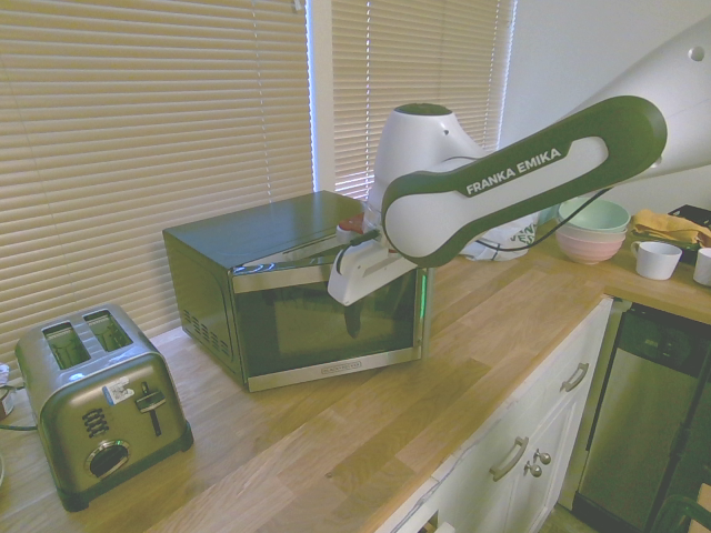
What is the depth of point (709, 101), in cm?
31.2
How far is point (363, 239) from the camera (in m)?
0.569
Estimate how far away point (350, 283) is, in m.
0.575
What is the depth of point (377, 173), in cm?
55.1
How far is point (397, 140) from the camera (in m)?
0.511
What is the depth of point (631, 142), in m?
0.324
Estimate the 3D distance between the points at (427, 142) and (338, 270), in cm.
19.5
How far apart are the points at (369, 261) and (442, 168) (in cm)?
16.8
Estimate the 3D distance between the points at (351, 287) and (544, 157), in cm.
29.8
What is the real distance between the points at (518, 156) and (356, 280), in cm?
27.5
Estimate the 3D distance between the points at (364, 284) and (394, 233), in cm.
16.8
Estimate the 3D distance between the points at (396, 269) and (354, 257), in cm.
10.5
